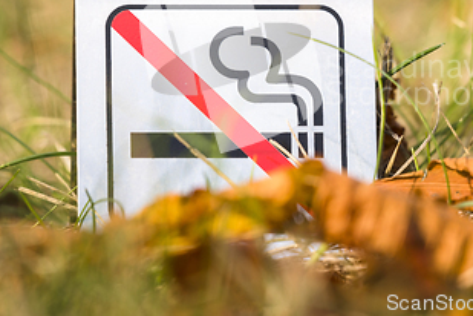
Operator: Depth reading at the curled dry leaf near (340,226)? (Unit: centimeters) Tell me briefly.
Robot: The camera sees the curled dry leaf near (340,226) at a depth of 12.5 cm.
